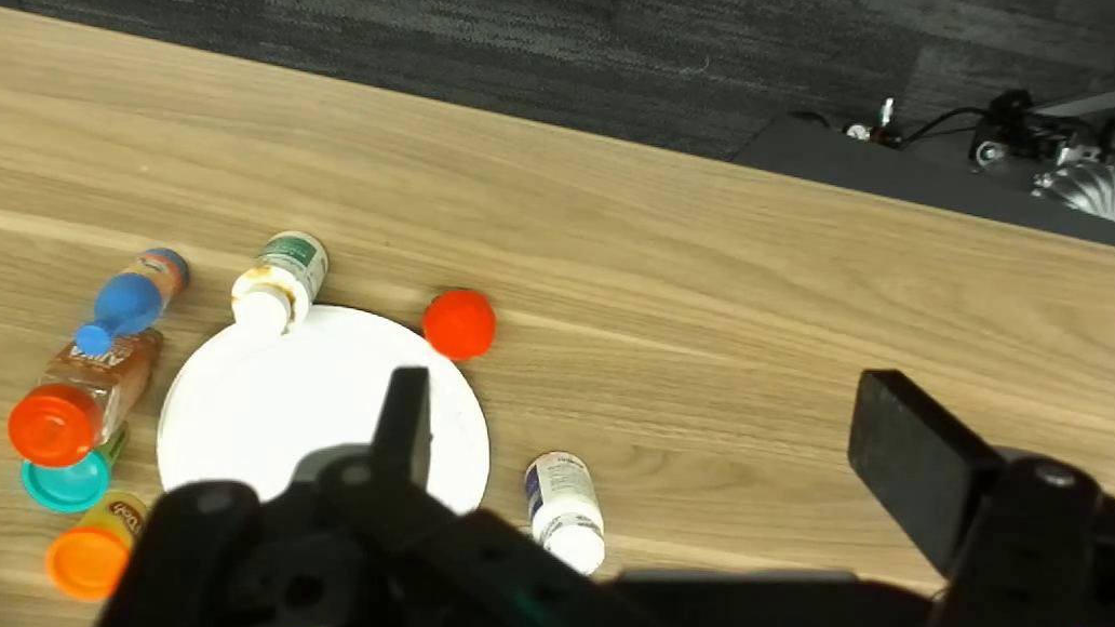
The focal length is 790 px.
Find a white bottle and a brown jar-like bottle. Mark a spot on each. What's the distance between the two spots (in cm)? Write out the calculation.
White bottle: pixel (565, 516), depth ≈ 49.7 cm
Brown jar-like bottle: pixel (66, 418), depth ≈ 42.0 cm
Offset in the image plane ≈ 28.1 cm
Depth offset = 49.7 - 42.0 = 7.7 cm
Total distance = √(offset in the image plane² + depth offset²) = √(28.1² + 7.7²) = 29.1 cm
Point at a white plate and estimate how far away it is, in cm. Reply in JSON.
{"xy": [272, 399], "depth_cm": 53.7}
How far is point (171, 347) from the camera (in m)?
0.52
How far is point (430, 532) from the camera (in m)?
0.10
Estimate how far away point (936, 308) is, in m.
0.54
